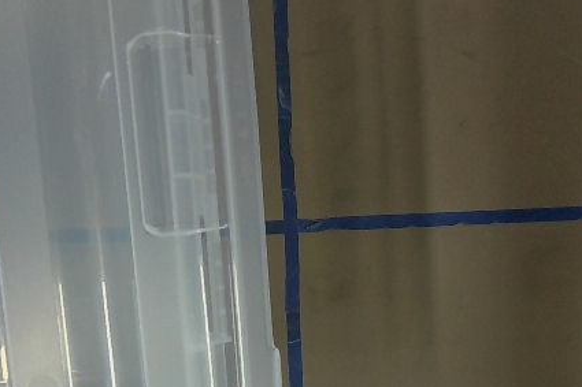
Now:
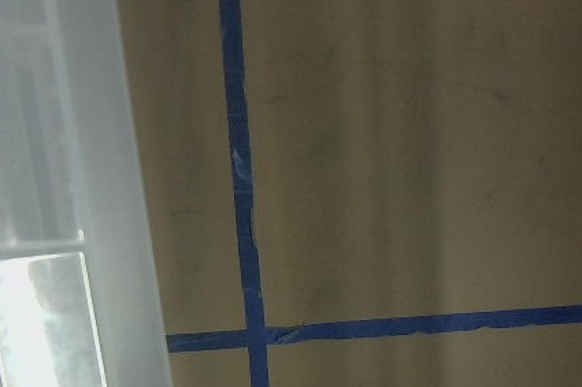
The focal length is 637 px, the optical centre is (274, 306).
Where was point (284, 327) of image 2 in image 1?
[311, 219]
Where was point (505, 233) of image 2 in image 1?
[474, 152]
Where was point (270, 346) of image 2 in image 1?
[300, 233]
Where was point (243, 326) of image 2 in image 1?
[281, 217]
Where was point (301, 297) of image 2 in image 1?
[324, 196]
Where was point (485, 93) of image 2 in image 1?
[456, 51]
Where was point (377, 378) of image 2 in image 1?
[380, 261]
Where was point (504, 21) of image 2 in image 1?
[468, 2]
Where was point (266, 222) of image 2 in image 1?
[300, 140]
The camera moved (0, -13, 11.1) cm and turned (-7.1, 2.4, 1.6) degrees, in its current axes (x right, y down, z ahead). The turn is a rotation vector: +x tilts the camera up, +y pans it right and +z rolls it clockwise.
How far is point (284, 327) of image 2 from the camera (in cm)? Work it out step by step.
In image 1: (311, 219)
Lens distortion: small
With the camera's turn undone = (311, 219) rotated by (7.1, -2.4, -1.6) degrees = (281, 136)
Parallax in y = 136 - 327 = -191 px
Pixels from centre = 136 - 306 = -170 px
Depth = (focal length × move down - pixels from centre × move ahead) / parallax = (637 × (-13) - (-170) × 11.1) / (-191) = (-8281 - (-1887)) / (-191) = -6394 / (-191) = 33.5 cm
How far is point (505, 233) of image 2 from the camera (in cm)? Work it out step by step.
In image 1: (474, 152)
Lens distortion: small
With the camera's turn undone = (474, 152) rotated by (7.1, -2.4, -1.6) degrees = (447, 62)
Parallax in y = 62 - 233 = -171 px
Pixels from centre = 62 - 306 = -244 px
Depth = (focal length × move down - pixels from centre × move ahead) / parallax = (637 × (-13) - (-244) × 11.1) / (-171) = (-8281 - (-2708.4)) / (-171) = -5572.6 / (-171) = 32.6 cm
